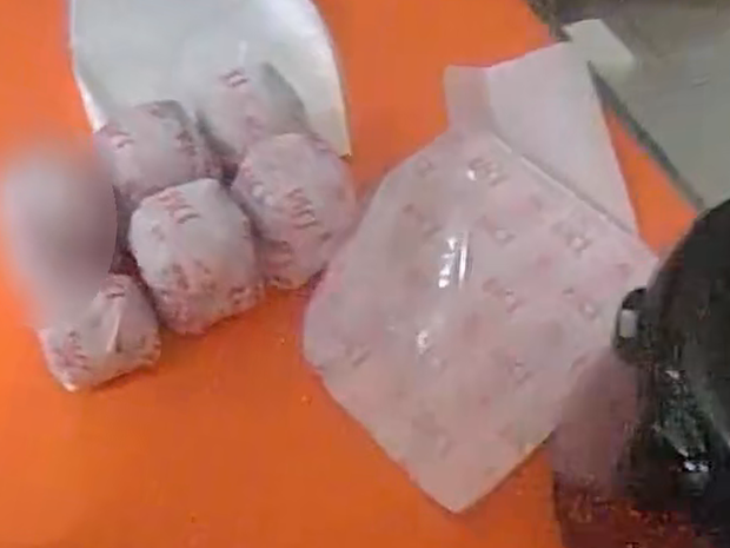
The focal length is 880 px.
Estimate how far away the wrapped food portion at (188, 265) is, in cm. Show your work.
Edges: (169, 186), (232, 318)
Physical size ≈ 10.9 cm
Size in the image = √((232 − 169)² + (318 − 186)²) = 146 px
Distance = focal length × physical size ÷ size in the image = 880 × 10.9 ÷ 146 = 65.7 cm
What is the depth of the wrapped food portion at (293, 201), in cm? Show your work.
Edges: (293, 132), (293, 290)
Physical size ≈ 12.1 cm
Size in the image = 290 − 132 = 158 px
Distance = focal length × physical size ÷ size in the image = 880 × 12.1 ÷ 158 = 67.4 cm
